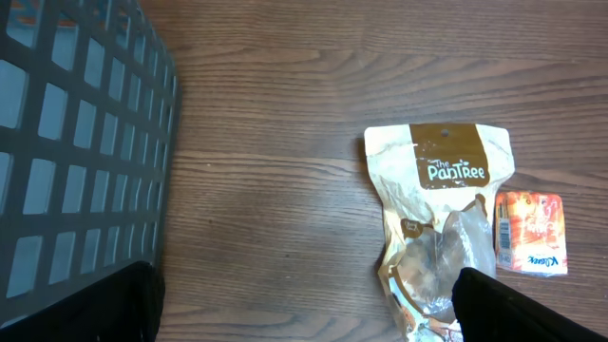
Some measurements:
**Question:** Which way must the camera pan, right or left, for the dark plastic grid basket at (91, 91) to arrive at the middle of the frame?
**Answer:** left

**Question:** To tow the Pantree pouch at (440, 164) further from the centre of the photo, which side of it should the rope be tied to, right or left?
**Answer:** right

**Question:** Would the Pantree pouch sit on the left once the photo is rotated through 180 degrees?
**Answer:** yes

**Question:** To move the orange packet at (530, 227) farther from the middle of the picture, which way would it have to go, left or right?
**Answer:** right

